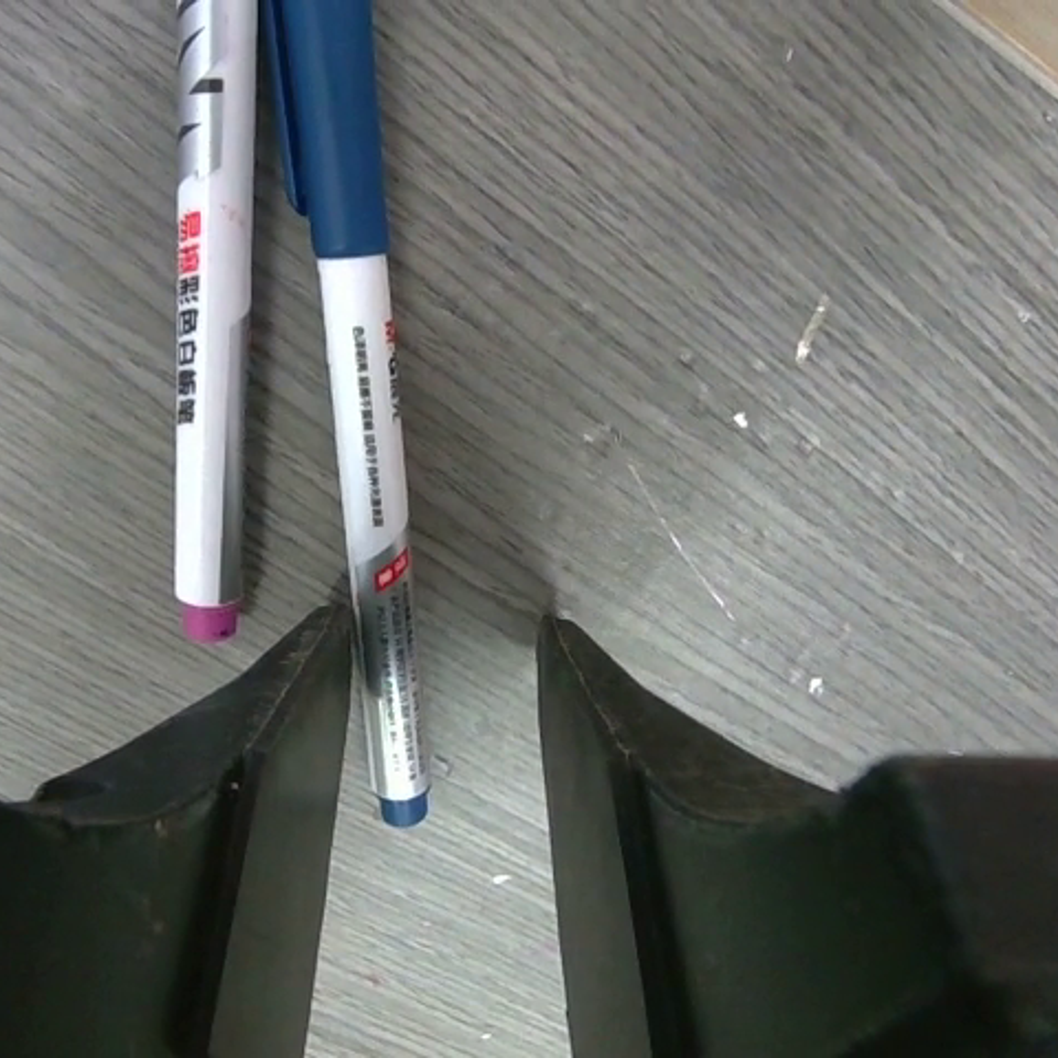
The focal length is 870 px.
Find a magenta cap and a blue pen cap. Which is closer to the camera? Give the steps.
Magenta cap: pixel (203, 622), depth ≈ 13.9 cm
Blue pen cap: pixel (316, 38), depth ≈ 11.1 cm
Comparison: 11.1 < 13.9
Closer to the camera: blue pen cap
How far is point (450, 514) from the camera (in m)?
0.144
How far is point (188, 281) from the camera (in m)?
0.120
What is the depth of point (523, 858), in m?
0.173
